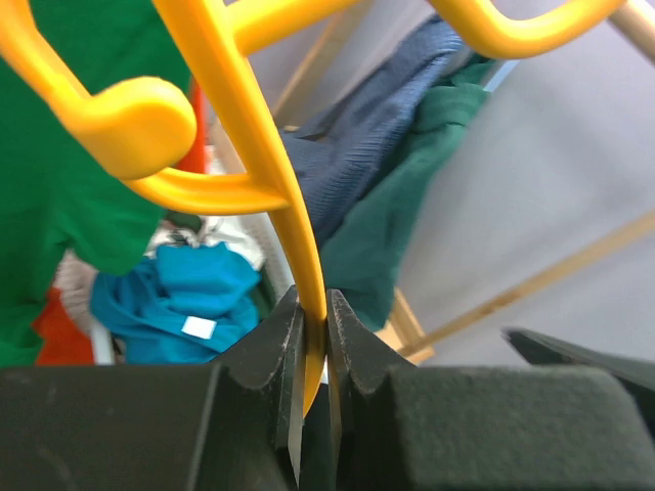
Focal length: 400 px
> Is point x=212, y=425 nearer the camera than point x=296, y=64 is?
yes
> How far does point x=636, y=168 lie from the point of view of this shot in cm?
around 54.7 centimeters
> For point x=597, y=81 and point x=332, y=141, whose distance to the camera is larger?
point x=332, y=141
> Report the depth value at point x=316, y=180. In cm, please.
around 54.7 centimeters
> Depth estimate for point x=586, y=231, please. In cm, please.
around 59.6 centimeters
> Work out how far point x=597, y=81 is from point x=636, y=168. In cm, please.
around 13.5 centimeters
> Report the point-to-point distance between point x=586, y=231 and point x=316, y=180. In cm, please.
around 41.4 centimeters
